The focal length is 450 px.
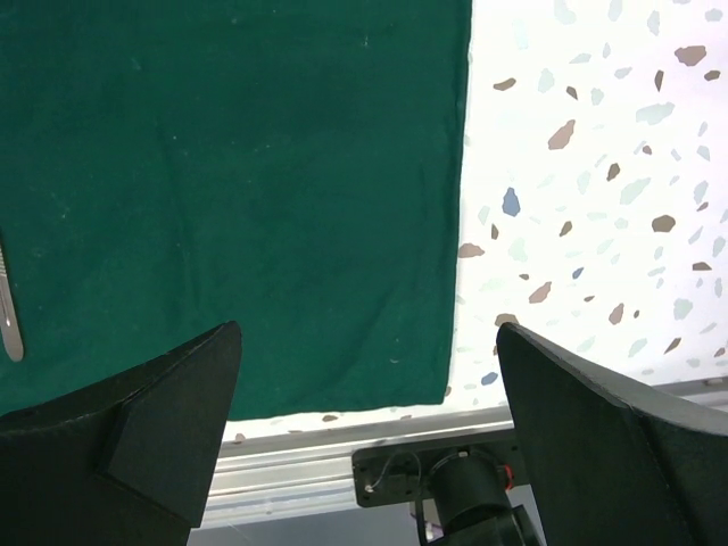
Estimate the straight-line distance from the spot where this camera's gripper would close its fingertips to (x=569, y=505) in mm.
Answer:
76

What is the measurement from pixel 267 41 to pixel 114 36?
8.2 cm

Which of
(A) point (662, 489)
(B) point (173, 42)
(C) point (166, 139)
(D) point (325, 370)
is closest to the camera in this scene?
(A) point (662, 489)

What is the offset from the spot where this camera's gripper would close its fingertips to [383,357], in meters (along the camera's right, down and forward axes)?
(0.010, 0.044, 0.210)

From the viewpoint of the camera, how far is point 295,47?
0.25 m

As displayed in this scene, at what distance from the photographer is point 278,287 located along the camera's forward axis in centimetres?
31.9

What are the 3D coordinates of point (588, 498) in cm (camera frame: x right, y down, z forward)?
(4.3, 4.4, 8.8)

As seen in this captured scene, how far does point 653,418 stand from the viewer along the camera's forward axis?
2.77 inches

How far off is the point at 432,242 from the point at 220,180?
148 millimetres

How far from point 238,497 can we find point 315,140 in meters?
0.34

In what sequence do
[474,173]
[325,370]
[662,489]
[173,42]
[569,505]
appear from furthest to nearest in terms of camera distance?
[325,370]
[474,173]
[173,42]
[569,505]
[662,489]

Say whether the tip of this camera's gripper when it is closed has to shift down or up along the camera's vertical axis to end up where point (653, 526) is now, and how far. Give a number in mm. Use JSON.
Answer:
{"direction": "down", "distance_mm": 21}

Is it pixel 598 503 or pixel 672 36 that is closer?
pixel 598 503

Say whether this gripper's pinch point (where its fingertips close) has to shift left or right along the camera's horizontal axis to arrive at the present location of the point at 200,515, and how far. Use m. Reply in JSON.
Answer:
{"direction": "left", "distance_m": 0.044}

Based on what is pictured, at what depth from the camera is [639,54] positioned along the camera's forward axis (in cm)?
27.7

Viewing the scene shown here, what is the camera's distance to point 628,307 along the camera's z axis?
36.8cm

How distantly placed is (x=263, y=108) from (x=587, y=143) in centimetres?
21.3

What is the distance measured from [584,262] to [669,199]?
74 millimetres

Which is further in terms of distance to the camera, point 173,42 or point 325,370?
point 325,370

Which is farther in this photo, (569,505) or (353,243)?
(353,243)

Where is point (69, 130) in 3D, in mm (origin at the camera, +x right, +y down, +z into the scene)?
(-176, -87, 257)

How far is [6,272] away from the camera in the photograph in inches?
11.45

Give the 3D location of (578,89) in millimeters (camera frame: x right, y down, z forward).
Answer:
(131, -122, 283)

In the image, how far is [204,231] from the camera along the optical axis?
29.3 cm

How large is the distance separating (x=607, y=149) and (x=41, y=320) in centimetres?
41.0

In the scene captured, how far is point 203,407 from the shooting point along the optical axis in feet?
0.38

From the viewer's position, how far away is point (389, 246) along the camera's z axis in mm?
315
